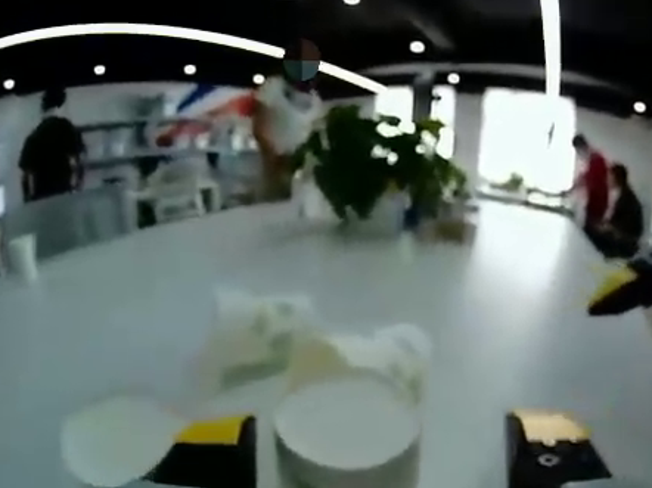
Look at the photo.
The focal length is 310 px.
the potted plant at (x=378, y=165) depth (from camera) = 61.8 centimeters
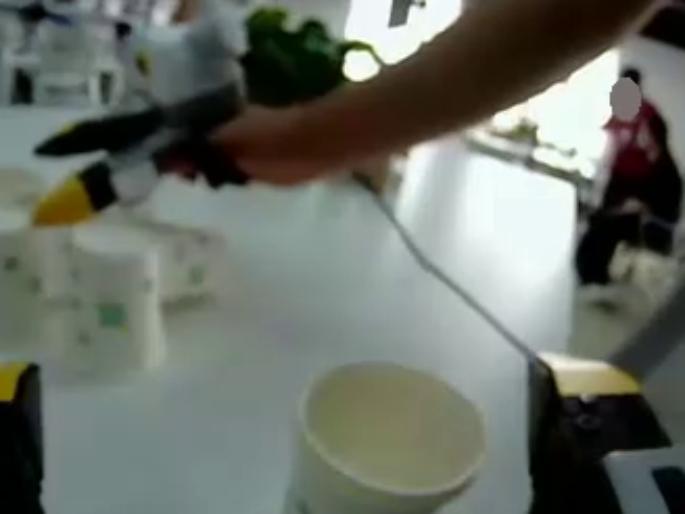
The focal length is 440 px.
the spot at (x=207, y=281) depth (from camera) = 33.8 centimeters
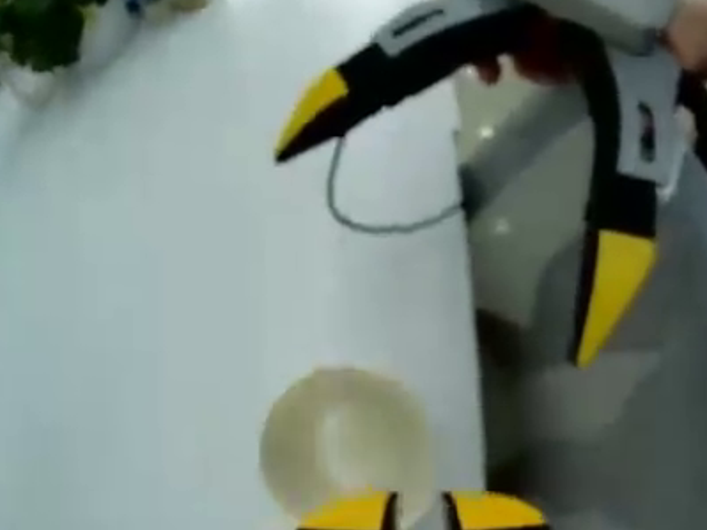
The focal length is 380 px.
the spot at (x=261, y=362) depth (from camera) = 26.5 centimeters
